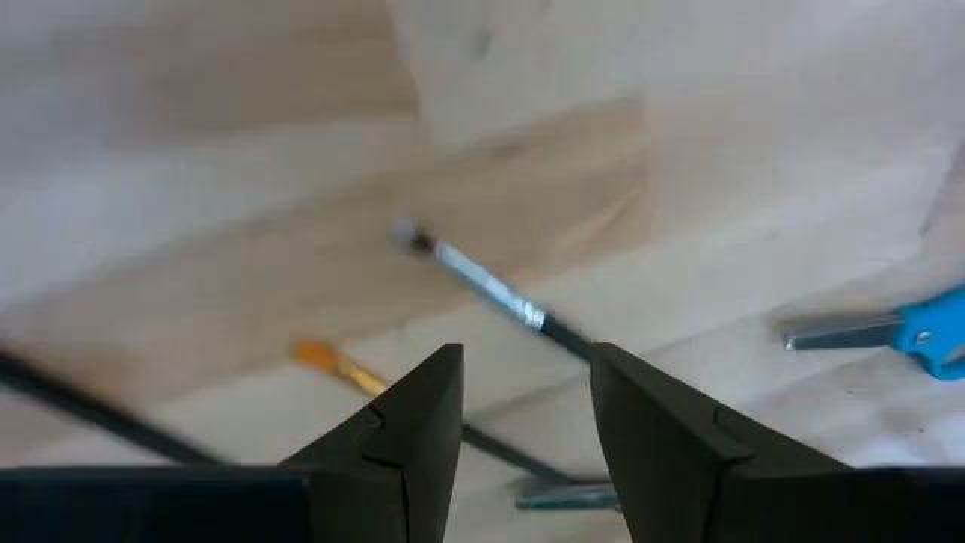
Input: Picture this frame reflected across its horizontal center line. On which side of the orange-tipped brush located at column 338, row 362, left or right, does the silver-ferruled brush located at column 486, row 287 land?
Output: right
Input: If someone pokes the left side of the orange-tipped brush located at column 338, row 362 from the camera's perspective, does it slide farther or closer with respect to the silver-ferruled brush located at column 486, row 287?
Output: closer
